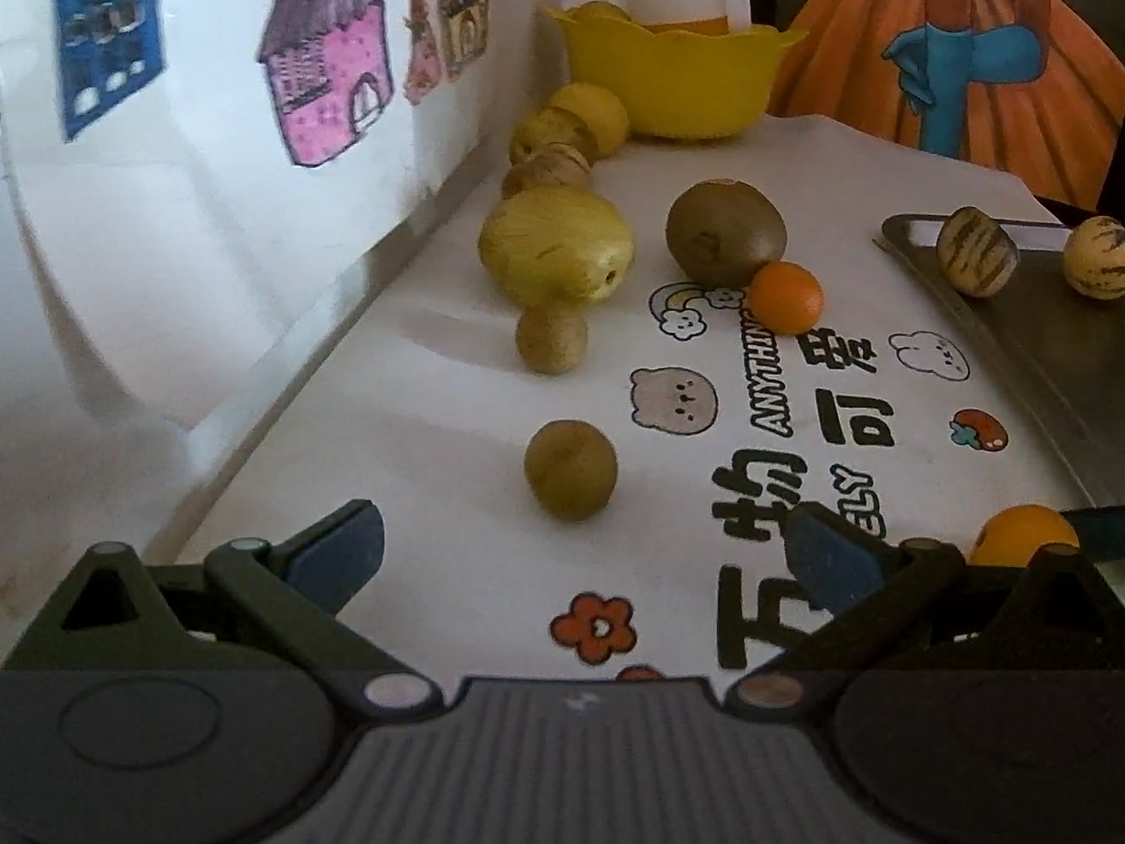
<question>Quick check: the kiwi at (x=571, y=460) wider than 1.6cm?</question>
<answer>Yes</answer>
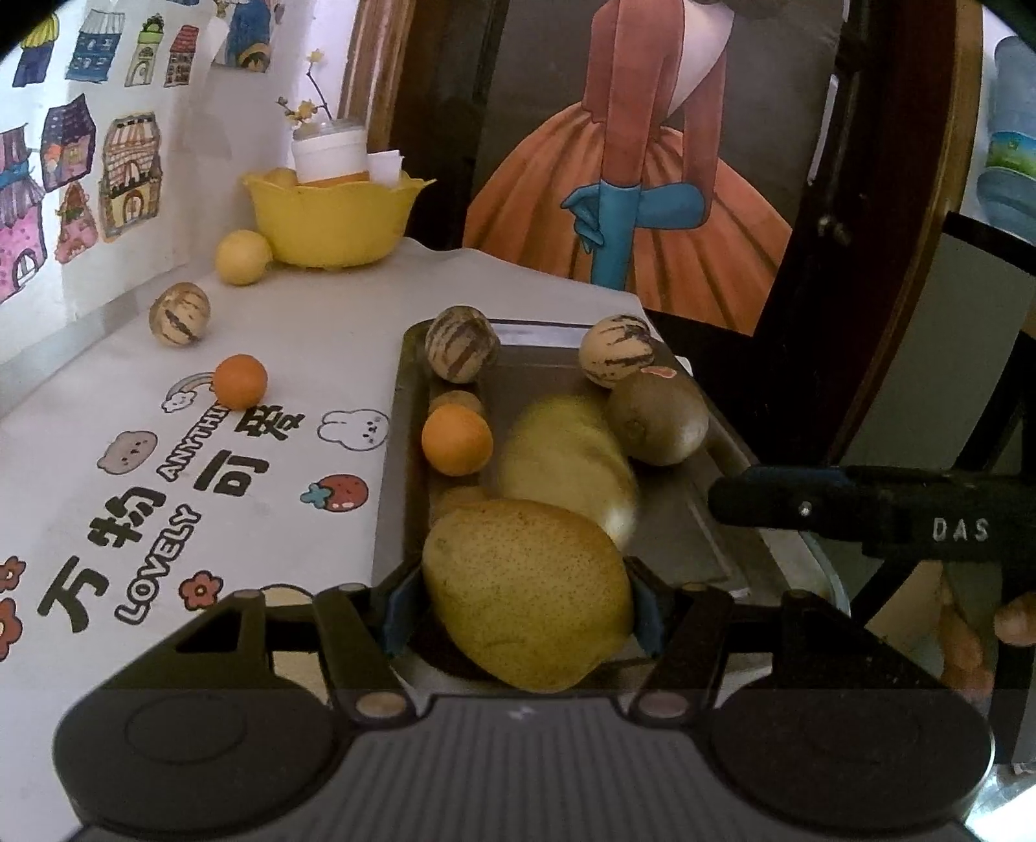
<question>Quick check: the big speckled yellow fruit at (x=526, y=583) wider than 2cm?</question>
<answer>Yes</answer>
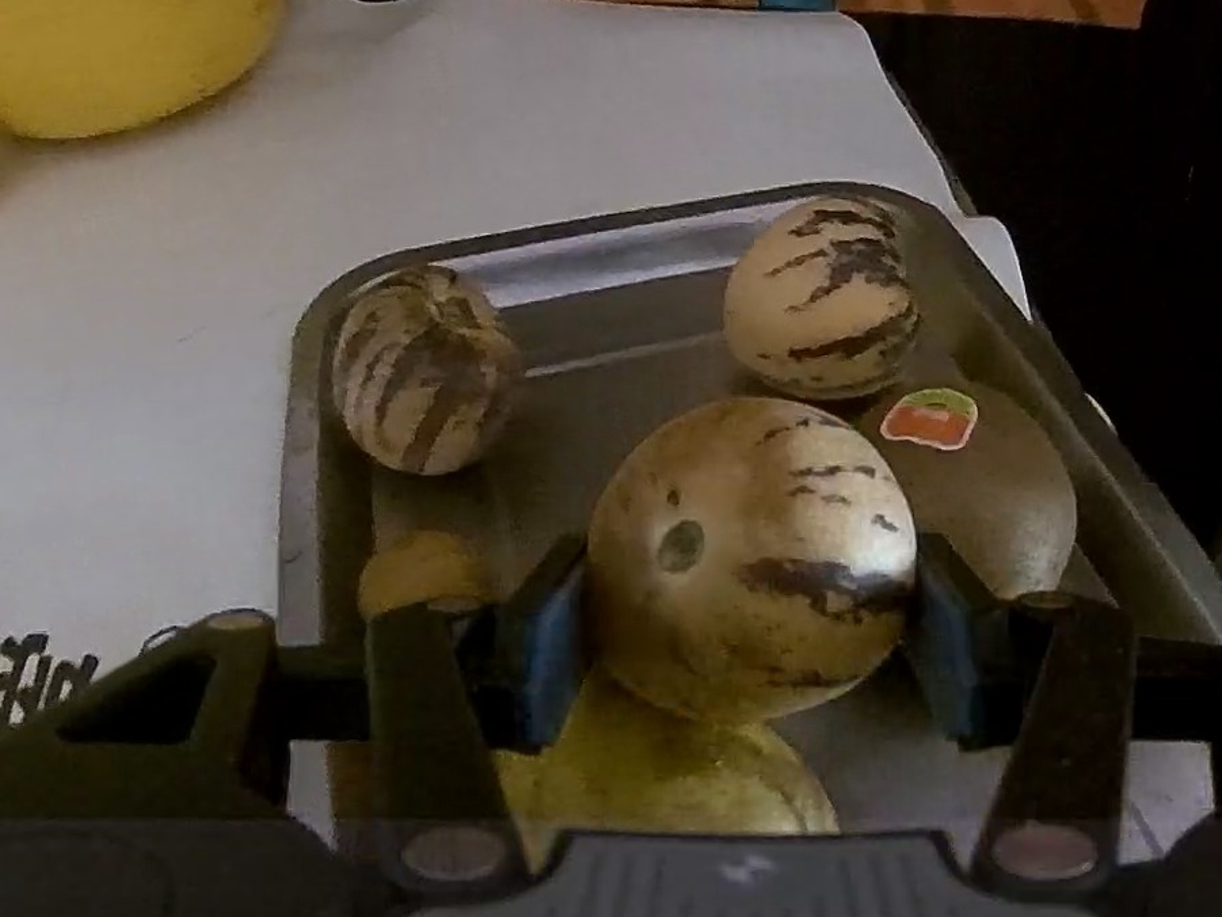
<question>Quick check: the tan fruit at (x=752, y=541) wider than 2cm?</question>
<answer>Yes</answer>
